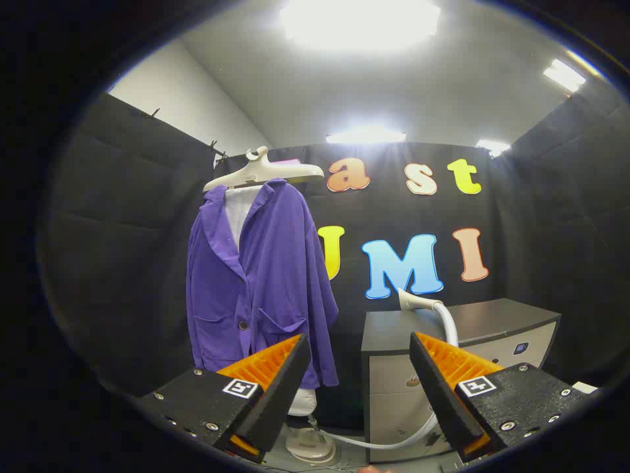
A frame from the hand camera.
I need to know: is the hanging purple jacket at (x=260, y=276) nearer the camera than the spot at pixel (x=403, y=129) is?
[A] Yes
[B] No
[A]
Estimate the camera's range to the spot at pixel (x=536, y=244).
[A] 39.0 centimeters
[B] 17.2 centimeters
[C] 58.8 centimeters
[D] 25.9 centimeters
[C]
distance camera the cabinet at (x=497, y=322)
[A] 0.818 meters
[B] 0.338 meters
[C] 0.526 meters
[B]
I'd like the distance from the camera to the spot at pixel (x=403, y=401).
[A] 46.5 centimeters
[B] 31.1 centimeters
[B]
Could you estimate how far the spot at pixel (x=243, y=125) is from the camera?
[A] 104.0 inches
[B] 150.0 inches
[A]
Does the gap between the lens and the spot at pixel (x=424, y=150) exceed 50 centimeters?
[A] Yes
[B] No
[A]
